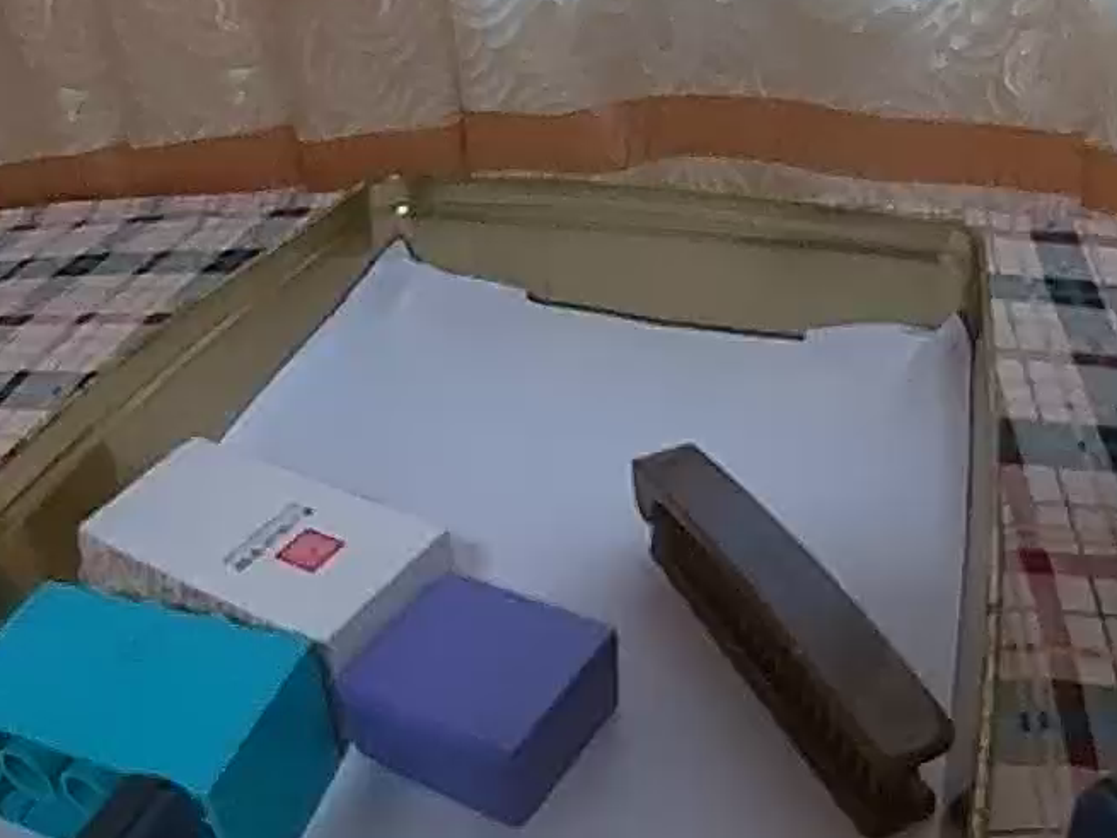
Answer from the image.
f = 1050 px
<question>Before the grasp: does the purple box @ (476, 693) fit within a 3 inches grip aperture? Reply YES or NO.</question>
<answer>YES</answer>
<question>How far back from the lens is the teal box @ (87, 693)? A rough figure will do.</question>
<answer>16 centimeters</answer>
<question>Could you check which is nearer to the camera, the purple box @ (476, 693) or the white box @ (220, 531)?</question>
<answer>The purple box</answer>
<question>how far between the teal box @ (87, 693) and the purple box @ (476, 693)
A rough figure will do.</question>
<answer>7 centimeters</answer>
